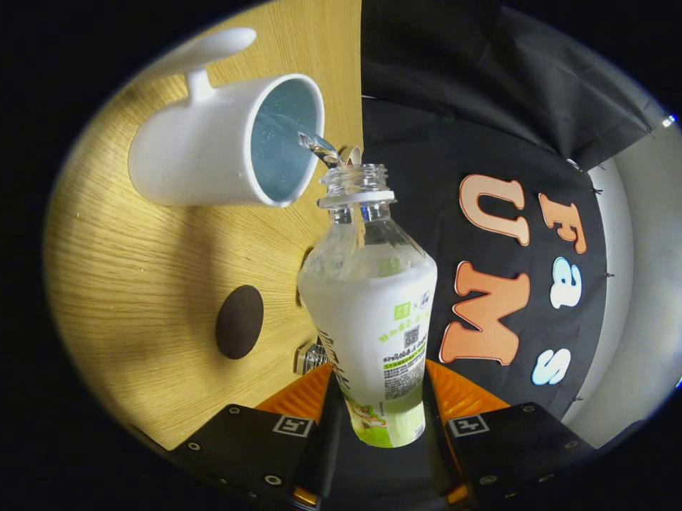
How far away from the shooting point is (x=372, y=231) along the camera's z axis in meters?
0.08

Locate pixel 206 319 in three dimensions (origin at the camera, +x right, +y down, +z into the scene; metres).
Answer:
(-0.123, 0.061, 0.175)

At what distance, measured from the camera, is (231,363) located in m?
0.21

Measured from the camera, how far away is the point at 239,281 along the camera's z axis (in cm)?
22.7

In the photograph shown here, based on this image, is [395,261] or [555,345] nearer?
[395,261]

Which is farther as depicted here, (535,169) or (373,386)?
(535,169)

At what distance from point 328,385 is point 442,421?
6.3 centimetres

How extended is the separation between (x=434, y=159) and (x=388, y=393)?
2.650 feet

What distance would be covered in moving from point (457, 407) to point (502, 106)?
1098 millimetres

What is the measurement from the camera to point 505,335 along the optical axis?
527 mm

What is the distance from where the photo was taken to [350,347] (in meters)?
0.08

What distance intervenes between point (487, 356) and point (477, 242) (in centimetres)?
40.2

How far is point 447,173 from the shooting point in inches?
26.55

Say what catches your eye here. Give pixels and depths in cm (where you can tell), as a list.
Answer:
- wooden table (136, 284)
- black booth cloth (491, 142): 69.0 cm
- dark round coaster (239, 321): 22.7 cm
- clear plastic bottle (370, 298)
- white mug (228, 145)
- thin clear stream (317, 145)

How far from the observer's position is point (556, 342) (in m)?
0.51

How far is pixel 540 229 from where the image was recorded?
0.60 m

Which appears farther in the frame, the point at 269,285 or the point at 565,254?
the point at 565,254

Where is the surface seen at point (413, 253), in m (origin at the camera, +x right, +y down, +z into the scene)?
(0.026, -0.001, 0.081)
